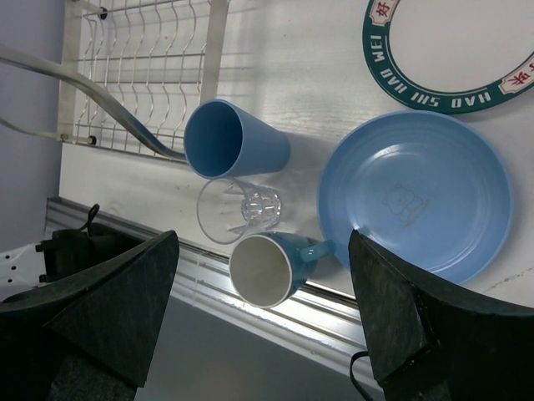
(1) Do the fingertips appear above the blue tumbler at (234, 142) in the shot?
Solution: No.
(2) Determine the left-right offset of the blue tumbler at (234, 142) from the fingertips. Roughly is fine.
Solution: Should be 49mm left.
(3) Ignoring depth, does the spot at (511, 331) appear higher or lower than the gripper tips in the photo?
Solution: The spot at (511, 331) is lower in the photo.
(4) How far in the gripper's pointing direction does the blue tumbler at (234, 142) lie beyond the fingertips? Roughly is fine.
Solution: 252mm or so.
